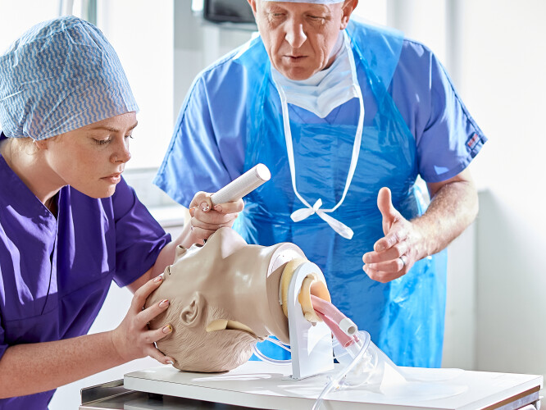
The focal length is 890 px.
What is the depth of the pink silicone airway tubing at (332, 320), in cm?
125.6
